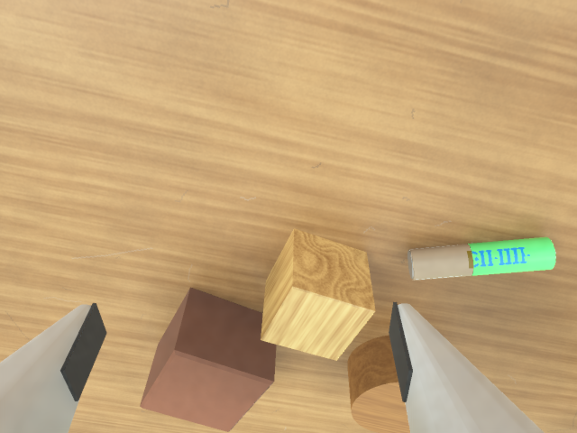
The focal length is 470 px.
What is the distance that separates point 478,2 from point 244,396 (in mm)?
139

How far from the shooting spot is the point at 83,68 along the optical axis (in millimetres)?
124

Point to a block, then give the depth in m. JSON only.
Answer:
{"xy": [210, 363], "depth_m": 0.155}

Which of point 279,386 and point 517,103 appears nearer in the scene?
point 517,103

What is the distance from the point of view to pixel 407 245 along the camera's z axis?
0.159 m

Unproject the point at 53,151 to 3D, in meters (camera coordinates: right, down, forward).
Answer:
(-0.069, -0.019, 0.140)

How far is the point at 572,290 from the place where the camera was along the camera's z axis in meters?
0.170

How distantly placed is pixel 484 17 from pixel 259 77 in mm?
57

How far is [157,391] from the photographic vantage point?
16.5cm

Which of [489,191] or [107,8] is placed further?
[489,191]

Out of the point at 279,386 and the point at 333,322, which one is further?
the point at 279,386

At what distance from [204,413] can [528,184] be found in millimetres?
135

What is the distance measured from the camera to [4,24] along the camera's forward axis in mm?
118

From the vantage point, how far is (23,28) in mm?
118

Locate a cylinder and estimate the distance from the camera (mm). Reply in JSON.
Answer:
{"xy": [376, 388], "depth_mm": 175}

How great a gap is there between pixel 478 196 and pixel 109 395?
18.4cm

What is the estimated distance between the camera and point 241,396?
0.165 meters

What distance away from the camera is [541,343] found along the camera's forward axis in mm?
189

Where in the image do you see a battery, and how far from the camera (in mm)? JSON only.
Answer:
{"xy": [481, 258], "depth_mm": 150}

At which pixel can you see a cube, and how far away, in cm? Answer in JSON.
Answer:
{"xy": [316, 296], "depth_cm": 13.6}

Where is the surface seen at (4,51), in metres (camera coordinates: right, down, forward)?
(-0.073, -0.042, 0.122)
